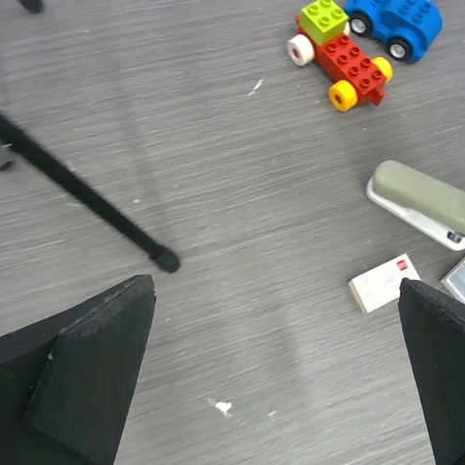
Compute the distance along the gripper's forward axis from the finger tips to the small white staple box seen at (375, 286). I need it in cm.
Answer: about 11.0 cm
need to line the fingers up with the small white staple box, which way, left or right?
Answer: right
